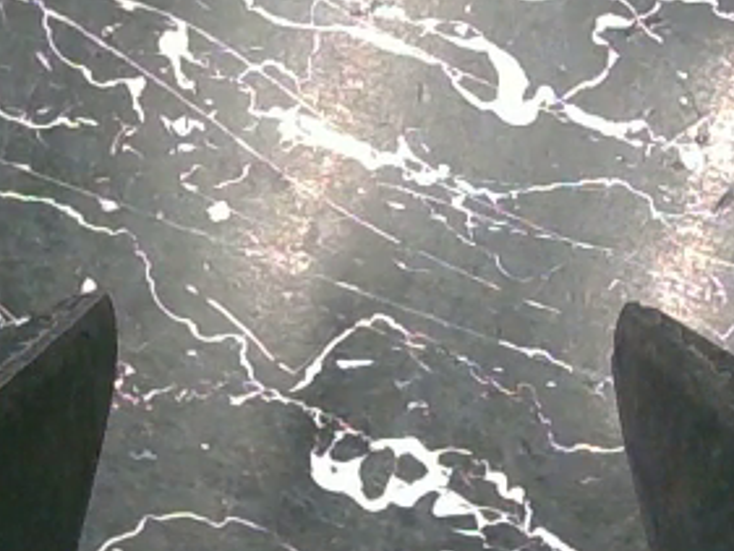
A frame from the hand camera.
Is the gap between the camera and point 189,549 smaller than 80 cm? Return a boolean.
true
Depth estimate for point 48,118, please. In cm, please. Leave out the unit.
33.2
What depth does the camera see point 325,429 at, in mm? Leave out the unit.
331
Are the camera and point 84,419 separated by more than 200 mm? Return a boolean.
false
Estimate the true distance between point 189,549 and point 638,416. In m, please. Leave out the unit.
0.229
